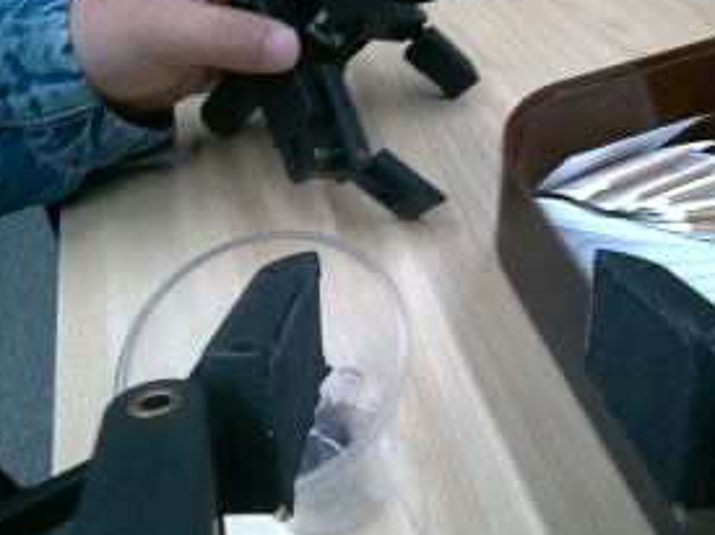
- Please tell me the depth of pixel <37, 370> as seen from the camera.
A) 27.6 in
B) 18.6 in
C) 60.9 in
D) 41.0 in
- D)
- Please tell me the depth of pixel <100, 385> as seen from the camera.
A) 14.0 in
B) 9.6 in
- B)
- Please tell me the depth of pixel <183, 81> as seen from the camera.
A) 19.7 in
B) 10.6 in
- B)
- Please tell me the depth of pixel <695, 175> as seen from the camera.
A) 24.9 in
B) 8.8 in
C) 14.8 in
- B)
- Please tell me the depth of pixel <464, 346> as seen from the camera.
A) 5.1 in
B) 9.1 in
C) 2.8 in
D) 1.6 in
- B)
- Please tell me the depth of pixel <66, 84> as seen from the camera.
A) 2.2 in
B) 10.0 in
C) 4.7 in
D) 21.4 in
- B)
